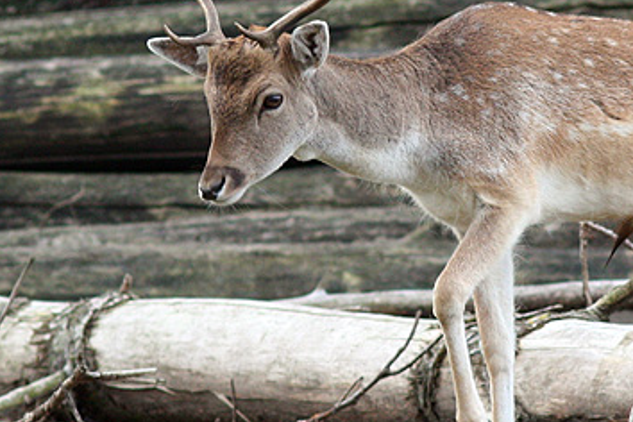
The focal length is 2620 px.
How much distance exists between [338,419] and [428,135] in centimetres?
190

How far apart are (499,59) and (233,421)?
2.35 m

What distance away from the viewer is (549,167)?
34.3 feet

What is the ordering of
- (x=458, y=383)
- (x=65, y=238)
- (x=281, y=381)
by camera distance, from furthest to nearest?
(x=65, y=238) > (x=281, y=381) > (x=458, y=383)

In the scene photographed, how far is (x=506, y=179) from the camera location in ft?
33.4

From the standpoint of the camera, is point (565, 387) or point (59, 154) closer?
point (565, 387)

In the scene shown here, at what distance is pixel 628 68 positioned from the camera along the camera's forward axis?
34.9 ft

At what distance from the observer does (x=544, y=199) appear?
10429mm

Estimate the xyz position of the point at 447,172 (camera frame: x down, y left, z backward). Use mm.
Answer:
(-152, -519, -10398)

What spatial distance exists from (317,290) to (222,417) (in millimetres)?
2083

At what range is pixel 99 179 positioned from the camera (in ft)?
55.9

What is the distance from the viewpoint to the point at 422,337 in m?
11.6

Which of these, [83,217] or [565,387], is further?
[83,217]

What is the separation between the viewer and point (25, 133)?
16.8 meters

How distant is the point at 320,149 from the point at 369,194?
19.4ft

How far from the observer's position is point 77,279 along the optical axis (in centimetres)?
1537

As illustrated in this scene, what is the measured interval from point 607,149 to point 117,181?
705 cm

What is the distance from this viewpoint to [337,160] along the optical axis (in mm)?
10461

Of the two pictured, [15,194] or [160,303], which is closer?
[160,303]

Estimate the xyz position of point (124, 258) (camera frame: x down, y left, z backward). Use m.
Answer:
(0.28, 1.13, -15.40)

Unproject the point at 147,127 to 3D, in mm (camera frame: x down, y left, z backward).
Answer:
(-524, 1066, -16530)

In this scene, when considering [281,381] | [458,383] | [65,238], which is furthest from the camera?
[65,238]

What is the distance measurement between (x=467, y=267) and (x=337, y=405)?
1528 millimetres
